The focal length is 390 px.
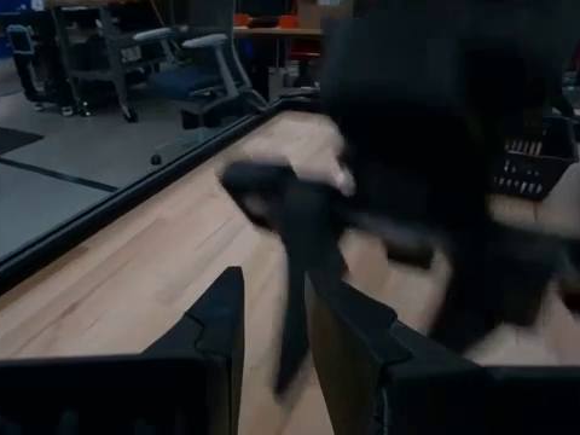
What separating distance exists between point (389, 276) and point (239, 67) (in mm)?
2252

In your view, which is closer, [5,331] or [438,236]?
[438,236]

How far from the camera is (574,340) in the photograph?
0.902 ft

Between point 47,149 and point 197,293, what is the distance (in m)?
3.114

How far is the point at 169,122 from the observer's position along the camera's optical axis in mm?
3351

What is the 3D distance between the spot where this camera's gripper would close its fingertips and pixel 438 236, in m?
0.071

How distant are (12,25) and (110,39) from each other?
3.221 feet

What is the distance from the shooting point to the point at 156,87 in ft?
7.689

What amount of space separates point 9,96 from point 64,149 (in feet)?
6.800

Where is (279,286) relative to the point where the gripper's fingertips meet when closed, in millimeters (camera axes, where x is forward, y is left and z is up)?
(204, 9, -36)

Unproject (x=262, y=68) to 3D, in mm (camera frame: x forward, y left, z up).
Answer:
(3095, 221, 1181)

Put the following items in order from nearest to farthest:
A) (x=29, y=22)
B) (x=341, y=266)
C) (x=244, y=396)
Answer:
1. (x=341, y=266)
2. (x=244, y=396)
3. (x=29, y=22)

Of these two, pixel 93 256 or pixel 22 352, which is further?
pixel 93 256

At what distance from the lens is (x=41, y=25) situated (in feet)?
10.388

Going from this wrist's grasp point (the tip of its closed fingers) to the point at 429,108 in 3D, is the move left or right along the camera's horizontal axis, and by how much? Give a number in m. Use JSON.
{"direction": "right", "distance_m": 0.040}

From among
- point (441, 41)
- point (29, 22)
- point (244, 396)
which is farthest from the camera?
point (29, 22)

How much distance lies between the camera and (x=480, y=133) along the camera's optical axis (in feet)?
0.404

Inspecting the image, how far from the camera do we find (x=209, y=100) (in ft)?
7.732

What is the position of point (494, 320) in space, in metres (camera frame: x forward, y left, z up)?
(0.135, -0.068, -0.034)

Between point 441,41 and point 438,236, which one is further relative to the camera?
point 438,236

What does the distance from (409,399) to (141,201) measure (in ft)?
1.365

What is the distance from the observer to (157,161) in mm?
2622

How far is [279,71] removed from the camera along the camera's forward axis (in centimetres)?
333.3

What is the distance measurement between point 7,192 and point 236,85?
5.010 ft

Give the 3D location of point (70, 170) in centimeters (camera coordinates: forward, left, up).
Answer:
(247.1, 145.5, 31.0)

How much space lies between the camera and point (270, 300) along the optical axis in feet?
0.983

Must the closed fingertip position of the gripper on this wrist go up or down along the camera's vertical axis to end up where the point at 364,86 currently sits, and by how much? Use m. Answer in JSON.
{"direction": "up", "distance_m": 0.060}
